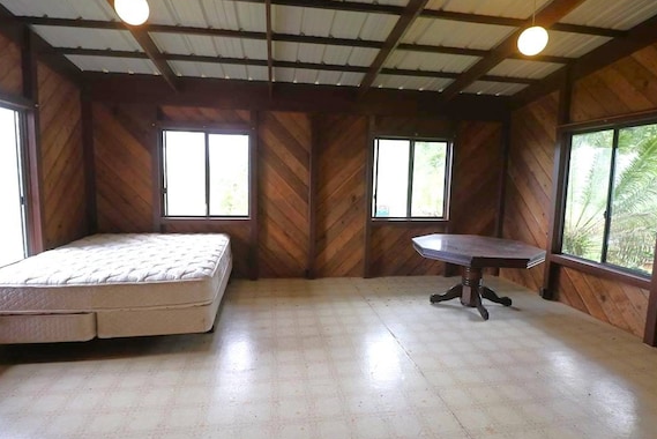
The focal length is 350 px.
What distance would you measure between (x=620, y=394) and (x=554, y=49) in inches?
121

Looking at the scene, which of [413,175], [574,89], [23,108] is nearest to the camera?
[23,108]

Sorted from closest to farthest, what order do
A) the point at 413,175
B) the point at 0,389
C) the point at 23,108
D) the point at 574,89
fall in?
1. the point at 0,389
2. the point at 23,108
3. the point at 574,89
4. the point at 413,175

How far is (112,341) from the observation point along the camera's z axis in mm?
2763

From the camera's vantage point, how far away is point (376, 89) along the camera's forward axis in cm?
444

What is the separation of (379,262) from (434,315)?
1.48 meters

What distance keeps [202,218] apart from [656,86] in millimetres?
4748

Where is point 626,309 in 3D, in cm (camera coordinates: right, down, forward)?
(270, 81, 318)

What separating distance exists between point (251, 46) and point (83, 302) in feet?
8.74

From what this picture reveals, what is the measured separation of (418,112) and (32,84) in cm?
417

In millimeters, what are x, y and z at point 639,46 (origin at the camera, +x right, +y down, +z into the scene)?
(2693, -1500, 3041)

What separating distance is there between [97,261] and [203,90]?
2.37 meters

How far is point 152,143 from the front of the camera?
167 inches

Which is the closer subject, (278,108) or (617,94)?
(617,94)

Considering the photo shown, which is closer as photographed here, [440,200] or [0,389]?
[0,389]

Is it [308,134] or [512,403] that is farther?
[308,134]

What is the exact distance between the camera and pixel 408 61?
372 cm

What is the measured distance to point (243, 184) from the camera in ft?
14.8

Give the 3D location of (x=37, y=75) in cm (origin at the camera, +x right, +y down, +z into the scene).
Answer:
(-275, -136, 322)

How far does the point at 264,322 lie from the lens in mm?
3210

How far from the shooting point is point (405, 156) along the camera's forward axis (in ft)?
15.7

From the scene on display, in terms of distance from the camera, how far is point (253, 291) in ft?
13.5

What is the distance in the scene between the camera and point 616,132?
332 cm
